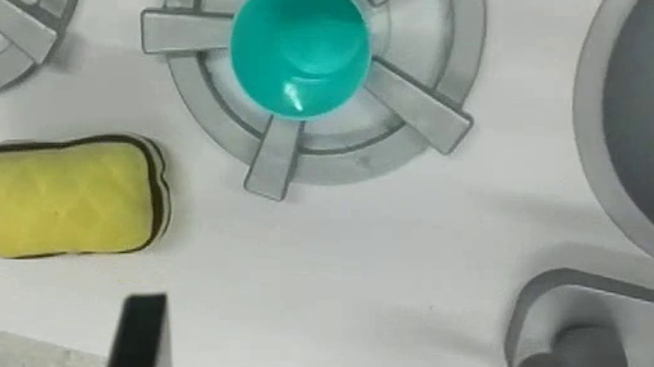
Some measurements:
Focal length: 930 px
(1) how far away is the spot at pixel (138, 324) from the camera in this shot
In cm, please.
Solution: 14.2 centimetres
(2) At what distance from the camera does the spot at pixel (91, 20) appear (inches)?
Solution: 16.9 inches
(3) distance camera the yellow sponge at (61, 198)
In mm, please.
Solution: 423 millimetres
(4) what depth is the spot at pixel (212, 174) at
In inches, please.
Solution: 17.3 inches
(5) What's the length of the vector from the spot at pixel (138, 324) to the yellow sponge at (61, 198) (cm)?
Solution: 29.6 centimetres
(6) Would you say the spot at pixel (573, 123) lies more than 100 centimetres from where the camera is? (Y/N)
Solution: N
